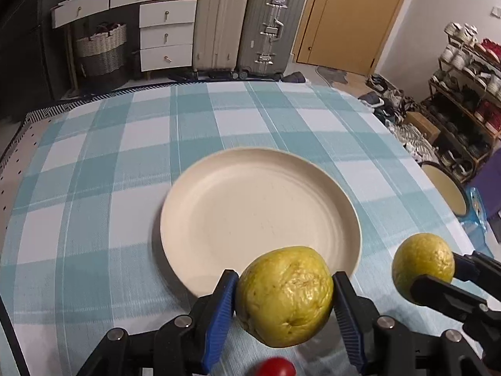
[request] Consider two claims. First: the lumpy yellow fruit near (285, 292) is farther from the lens than the red fruit near (274, 375). Second: the red fruit near (274, 375) is farther from the lens than the lumpy yellow fruit near (285, 292). Which one is wrong, the second claim or the first claim?
a) the second claim b) the first claim
[reply] b) the first claim
[request] Which has less clearance from the photo's bottom edge, the red fruit near (274, 375) or the lumpy yellow fruit near (285, 292)?
a) the lumpy yellow fruit b) the red fruit
[reply] b) the red fruit
